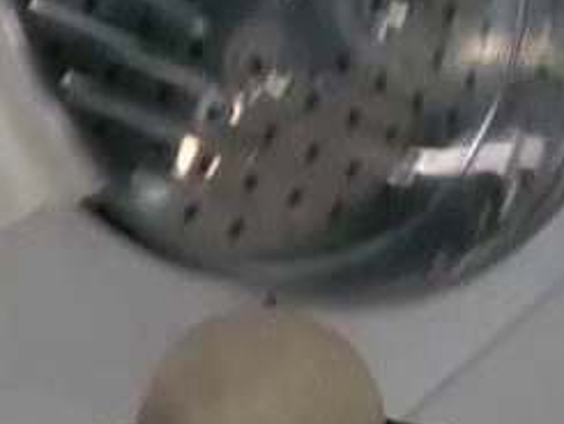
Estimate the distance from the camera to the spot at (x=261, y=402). From the viewpoint of this photo, the spot at (x=261, y=402) is 227 millimeters away.
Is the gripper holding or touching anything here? I can't tell from this photo, as no gripper fingers can be clearly made out.
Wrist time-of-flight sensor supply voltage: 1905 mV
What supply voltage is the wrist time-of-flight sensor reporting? The wrist time-of-flight sensor reports a supply voltage of 1905 mV.
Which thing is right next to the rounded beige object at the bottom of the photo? The shiny round metal thing with holes in it is right next to the beige object.
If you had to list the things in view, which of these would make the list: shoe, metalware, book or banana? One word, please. Metalware
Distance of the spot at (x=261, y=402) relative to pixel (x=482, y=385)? Measured point to point, pixel (x=482, y=385) and the spot at (x=261, y=402) are 426 millimeters apart.
